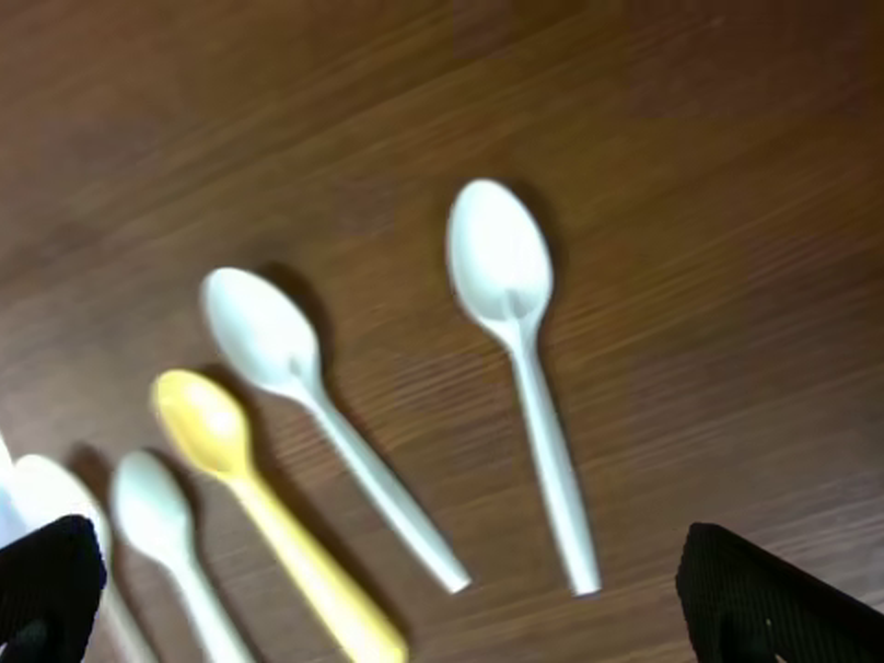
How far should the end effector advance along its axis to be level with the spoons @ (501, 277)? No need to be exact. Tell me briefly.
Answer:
Roughly 6 in.
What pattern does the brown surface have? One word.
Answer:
Woodgrain
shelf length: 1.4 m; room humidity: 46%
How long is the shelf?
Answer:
The shelf is 1.4 m long.
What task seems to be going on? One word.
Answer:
Sorting
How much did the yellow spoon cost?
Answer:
I can't tell the yellow spoon's price from a photo.
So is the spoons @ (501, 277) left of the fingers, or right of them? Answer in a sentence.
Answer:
That's right.
